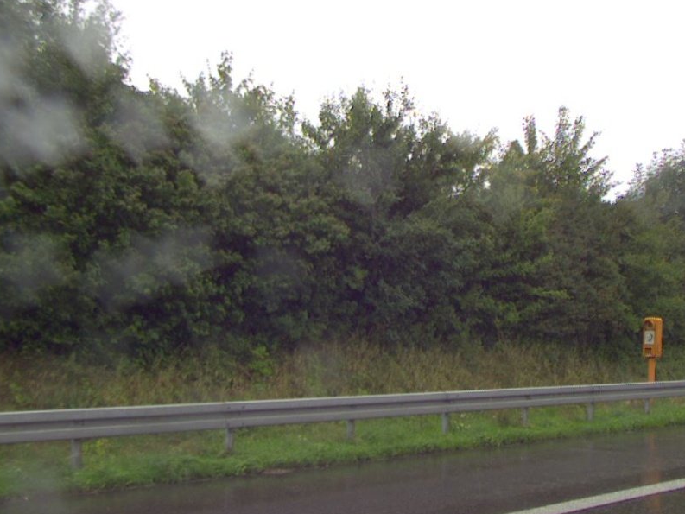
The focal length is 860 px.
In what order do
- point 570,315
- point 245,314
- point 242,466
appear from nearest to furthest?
point 242,466, point 245,314, point 570,315

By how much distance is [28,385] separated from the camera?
12588 millimetres

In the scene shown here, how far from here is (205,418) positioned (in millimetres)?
10021

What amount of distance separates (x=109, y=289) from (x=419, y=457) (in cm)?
581

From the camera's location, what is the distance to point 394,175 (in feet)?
58.1

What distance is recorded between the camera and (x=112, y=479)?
8.73 meters

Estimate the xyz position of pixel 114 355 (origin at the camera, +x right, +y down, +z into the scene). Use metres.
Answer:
(-3.75, 1.55, 13.89)

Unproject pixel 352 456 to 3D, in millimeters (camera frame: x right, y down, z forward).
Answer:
(127, 2473, 10888)

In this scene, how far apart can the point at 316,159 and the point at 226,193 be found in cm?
346

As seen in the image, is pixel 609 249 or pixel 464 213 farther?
pixel 609 249

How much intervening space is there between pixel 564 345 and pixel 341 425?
11.6 meters

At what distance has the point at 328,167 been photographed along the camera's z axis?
57.6ft

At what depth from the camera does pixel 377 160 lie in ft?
59.5

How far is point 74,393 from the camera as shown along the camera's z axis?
1266cm

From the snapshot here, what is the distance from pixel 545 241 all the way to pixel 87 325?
11966 millimetres

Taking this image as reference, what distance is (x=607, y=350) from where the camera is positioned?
2305 centimetres

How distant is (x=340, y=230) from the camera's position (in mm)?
16180

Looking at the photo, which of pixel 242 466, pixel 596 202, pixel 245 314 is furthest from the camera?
pixel 596 202

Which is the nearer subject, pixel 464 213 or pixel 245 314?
pixel 245 314

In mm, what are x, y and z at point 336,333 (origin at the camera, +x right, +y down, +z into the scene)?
(-123, 1507, 17290)

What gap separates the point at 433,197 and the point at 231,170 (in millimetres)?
5659

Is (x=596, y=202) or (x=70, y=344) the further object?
(x=596, y=202)

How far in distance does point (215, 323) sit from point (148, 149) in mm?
3440
